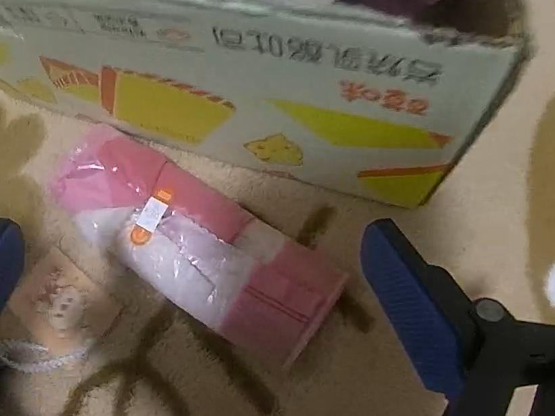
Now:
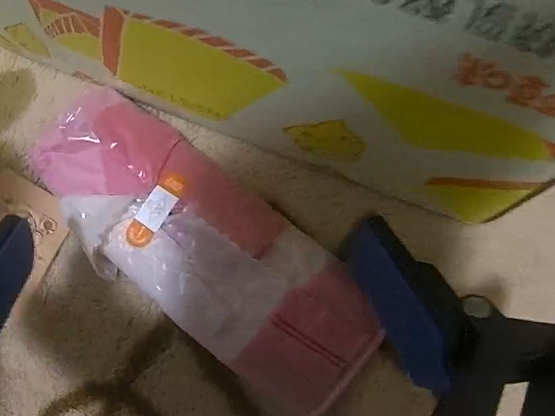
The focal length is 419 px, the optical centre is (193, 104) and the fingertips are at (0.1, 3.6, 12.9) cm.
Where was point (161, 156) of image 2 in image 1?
[153, 175]
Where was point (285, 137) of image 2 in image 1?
[246, 151]
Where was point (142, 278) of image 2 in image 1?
[145, 270]
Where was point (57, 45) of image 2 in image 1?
[63, 93]
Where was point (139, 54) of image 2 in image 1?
[129, 99]
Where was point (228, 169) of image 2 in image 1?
[206, 181]
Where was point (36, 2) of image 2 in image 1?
[47, 62]
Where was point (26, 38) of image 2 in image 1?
[35, 89]
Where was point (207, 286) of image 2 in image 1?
[195, 269]
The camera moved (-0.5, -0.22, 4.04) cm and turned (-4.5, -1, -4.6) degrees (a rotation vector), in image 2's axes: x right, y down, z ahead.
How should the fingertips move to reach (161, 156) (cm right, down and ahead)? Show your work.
Same point in image 1: (153, 175)
Lens distortion: too large to triangulate
Depth ≈ 13.9 cm
Right of the camera = (x - centre x) · depth / focal length = (161 - 193) · 13.9 / 419 = -1.1 cm
Down from the camera = (y - centre y) · depth / focal length = (156 - 104) · 13.9 / 419 = 1.7 cm
Offset = (right, down, depth) - fingertips = (-1.1, 1.7, 13.9) - (0.1, 3.6, 12.9) = (-1.2, -1.9, 1.0) cm
If I closed now, would that point be between the fingertips? maybe
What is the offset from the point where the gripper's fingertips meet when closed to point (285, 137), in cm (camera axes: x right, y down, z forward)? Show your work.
Same point in image 1: (246, 151)
Lens distortion: small
With the camera's turn undone = (246, 151) rotated by (4.5, 1, 4.6) degrees = (250, 122)
Shift in x = 250 - 285 = -35 px
Pixels from centre = 250 - 193 = 57 px
Depth = (focal length · move right - pixels from centre · move ahead) / shift = (419 · (-0.5) - 57 · 4.04) / (-35) = (-209.5 - 230.28) / (-35) = -439.78 / (-35) = 12.6 cm
Right of the camera = (x - centre x) · depth / focal length = (285 - 193) · 12.6 / 419 = 2.8 cm
Down from the camera = (y - centre y) · depth / focal length = (137 - 104) · 12.6 / 419 = 1.0 cm
Offset = (right, down, depth) - fingertips = (2.8, 1.0, 12.6) - (0.1, 3.6, 12.9) = (2.7, -2.6, -0.3) cm
If I closed now, would that point be between the fingertips? no
